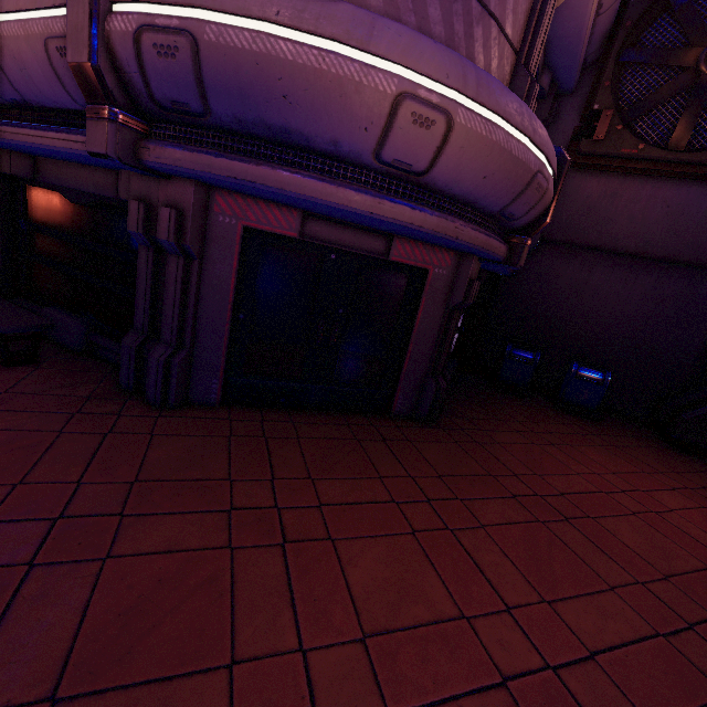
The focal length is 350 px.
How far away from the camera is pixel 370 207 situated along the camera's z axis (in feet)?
12.4

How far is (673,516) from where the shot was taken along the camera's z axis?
505 centimetres

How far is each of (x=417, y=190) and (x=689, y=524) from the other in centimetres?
590

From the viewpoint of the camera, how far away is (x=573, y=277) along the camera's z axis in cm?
963

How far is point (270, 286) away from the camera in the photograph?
5.00 meters

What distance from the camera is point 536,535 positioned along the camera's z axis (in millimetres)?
3982

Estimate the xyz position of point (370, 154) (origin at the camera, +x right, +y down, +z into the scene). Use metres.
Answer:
(0.17, -1.99, 3.53)

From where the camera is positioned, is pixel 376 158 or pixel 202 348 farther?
pixel 202 348

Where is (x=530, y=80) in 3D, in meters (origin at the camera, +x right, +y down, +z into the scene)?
(2.52, -3.89, 5.02)

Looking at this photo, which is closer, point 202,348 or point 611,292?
point 202,348

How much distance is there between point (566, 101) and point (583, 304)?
5272mm

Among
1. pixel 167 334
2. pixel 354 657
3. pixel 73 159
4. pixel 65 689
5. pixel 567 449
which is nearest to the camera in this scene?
pixel 65 689

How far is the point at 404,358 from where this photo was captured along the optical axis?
5.93m

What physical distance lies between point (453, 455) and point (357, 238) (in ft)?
11.6

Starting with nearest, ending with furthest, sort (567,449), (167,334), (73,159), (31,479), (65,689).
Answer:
1. (65,689)
2. (31,479)
3. (167,334)
4. (73,159)
5. (567,449)

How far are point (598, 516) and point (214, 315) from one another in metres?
5.73

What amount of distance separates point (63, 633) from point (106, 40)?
475 centimetres

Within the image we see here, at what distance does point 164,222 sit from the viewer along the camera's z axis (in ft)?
13.8

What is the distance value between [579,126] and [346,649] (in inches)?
467

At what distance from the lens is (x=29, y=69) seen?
3947 millimetres

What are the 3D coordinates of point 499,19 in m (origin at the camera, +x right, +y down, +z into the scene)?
(1.83, -4.18, 4.42)

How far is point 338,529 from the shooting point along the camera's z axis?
11.2 ft
